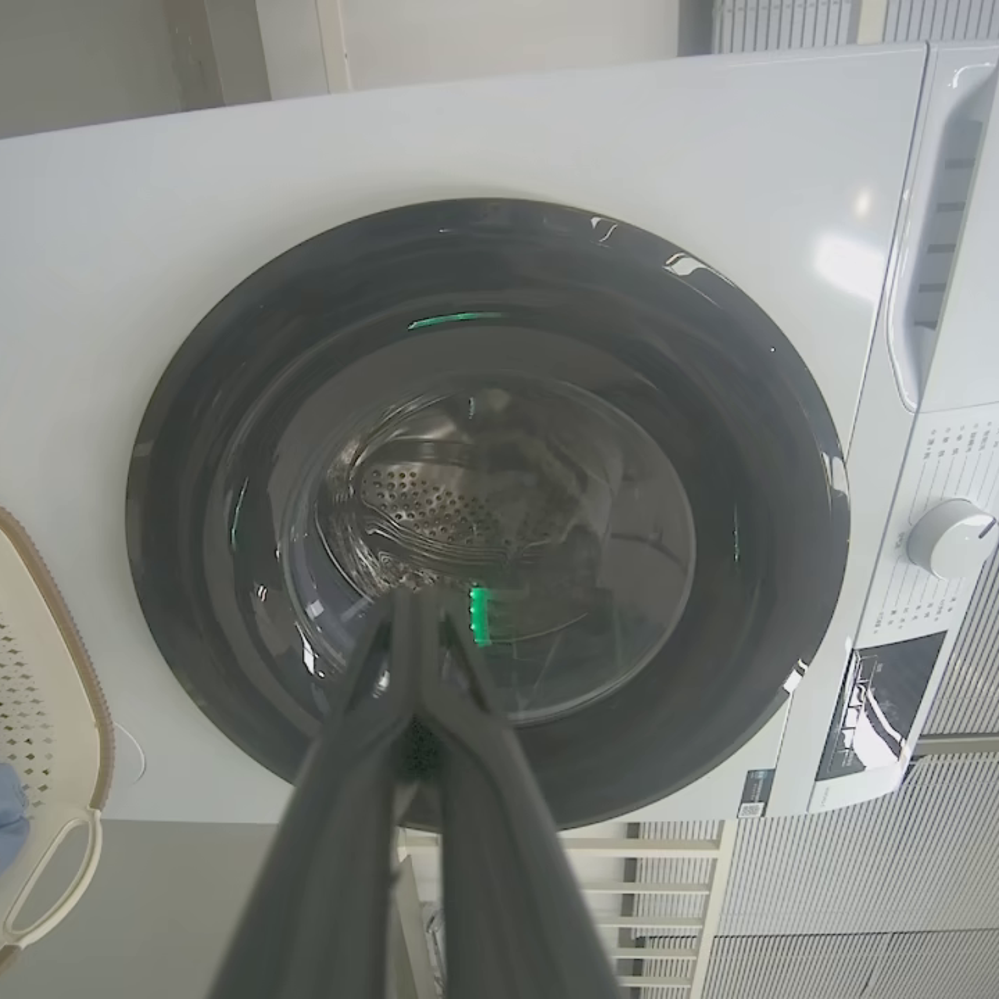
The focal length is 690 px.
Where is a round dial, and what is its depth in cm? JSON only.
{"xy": [952, 540], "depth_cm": 45.9}
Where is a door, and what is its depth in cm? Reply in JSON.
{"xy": [199, 459], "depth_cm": 43.9}
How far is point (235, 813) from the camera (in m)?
0.66
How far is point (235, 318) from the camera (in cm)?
39.3
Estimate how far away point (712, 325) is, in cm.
38.4
